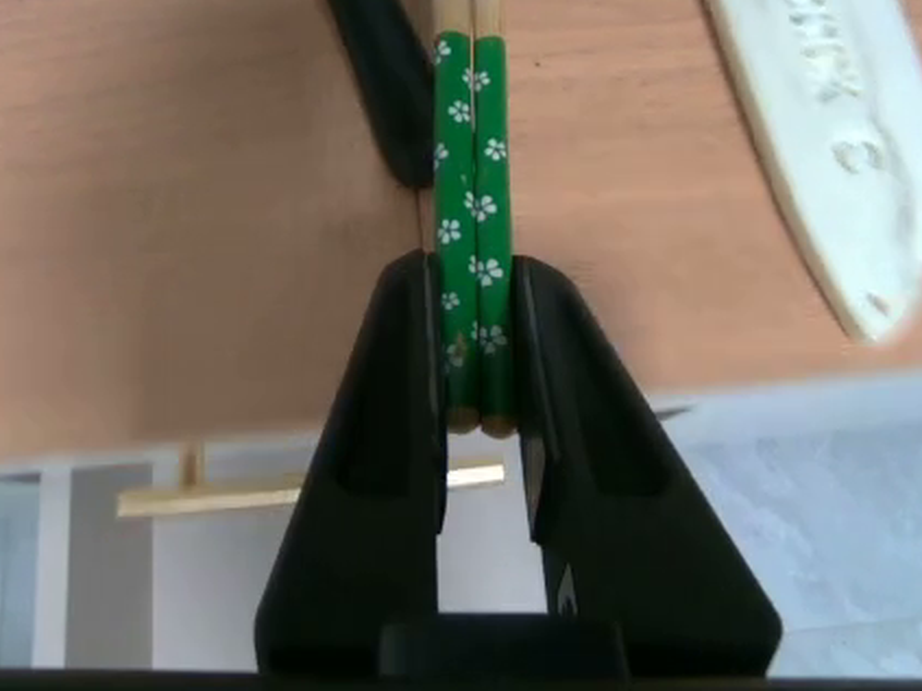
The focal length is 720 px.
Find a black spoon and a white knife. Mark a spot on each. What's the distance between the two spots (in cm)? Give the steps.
Black spoon: pixel (358, 38), depth ~ 19.7 cm
White knife: pixel (816, 103), depth ~ 19.9 cm
Offset across the image ~ 12.9 cm
Depth offset = 19.9 - 19.7 = 0.2 cm
Total distance = sqrt(offset across the image**2 + depth offset**2) = sqrt(12.9**2 + 0.2**2) = 12.9 cm
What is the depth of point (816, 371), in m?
0.184
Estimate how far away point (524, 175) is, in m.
0.202
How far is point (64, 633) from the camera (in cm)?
38.9
